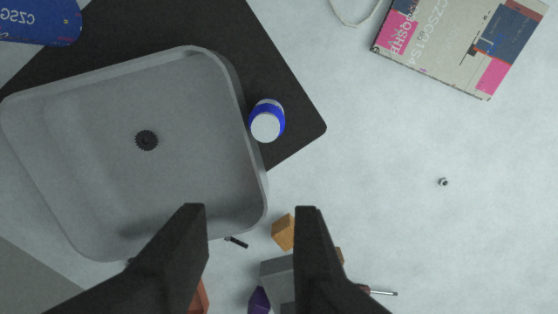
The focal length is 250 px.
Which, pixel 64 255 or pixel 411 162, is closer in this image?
pixel 411 162

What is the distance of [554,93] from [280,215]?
0.428 metres

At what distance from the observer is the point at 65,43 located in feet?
1.018

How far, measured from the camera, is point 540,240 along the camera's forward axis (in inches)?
16.80

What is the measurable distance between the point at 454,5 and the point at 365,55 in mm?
112

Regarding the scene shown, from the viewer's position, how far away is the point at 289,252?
43.2cm

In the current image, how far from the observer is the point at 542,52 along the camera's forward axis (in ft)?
1.084

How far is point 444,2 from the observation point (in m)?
0.300

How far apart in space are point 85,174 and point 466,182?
1.931 ft

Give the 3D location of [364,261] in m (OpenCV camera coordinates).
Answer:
(0.151, 0.183, 0.439)

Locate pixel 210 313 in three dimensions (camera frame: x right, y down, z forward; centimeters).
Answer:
(-13.1, 29.9, 47.7)

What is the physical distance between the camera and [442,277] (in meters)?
0.452

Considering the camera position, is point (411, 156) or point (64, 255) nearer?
point (411, 156)

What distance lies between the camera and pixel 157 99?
0.344 metres

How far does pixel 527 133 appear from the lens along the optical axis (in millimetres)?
366

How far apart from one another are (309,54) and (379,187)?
227 mm

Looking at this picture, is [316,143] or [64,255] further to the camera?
[64,255]
